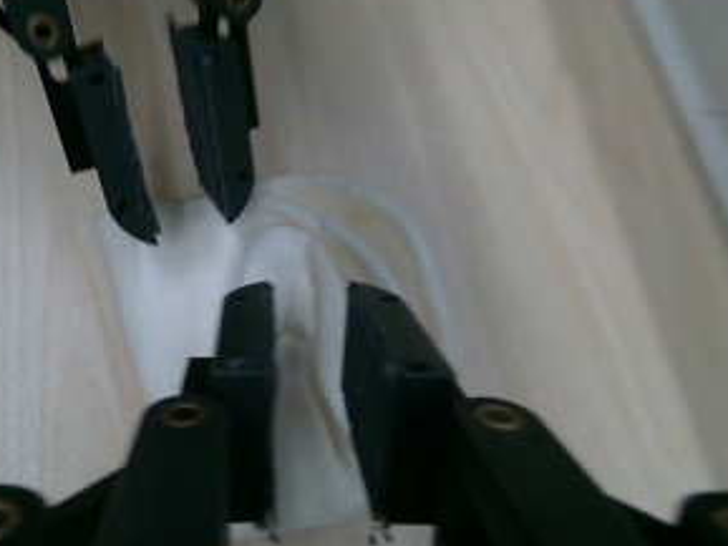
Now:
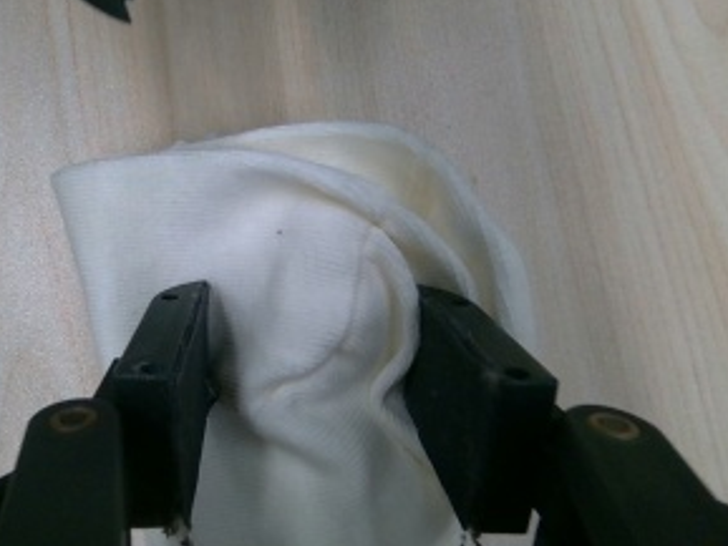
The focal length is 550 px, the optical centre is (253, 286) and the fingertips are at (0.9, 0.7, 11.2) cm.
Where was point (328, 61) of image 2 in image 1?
[286, 145]
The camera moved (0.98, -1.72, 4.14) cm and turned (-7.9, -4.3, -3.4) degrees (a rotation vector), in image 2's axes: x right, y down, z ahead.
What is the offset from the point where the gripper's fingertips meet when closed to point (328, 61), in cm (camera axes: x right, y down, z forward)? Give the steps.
Match in image 1: (286, 145)
Lens distortion: small
Corrected for the turn = (286, 145) rotated by (7.9, 4.3, 3.4) degrees = (341, 63)
Parallax in x = 341 − 328 = 13 px
Pixels from centre = 341 − 253 = 88 px
Depth = (focal length × move right − pixels from centre × move ahead) / parallax = (550 × 0.98 − 88 × 4.14) / 13 = (539 − 364.32) / 13 = 174.68 / 13 = 13.4 cm
Right of the camera = (x − centre x) × depth / focal length = (328 − 253) × 13.4 / 550 = 1.8 cm
Down from the camera = (y − centre y) × depth / focal length = (61 − 286) × 13.4 / 550 = -5.5 cm
From the fingertips = (right, down, depth) − fingertips = (1.8, -5.5, 13.4) − (0.9, 0.7, 11.2) = (0.9, -6.2, 2.2) cm
Between the fingers? no
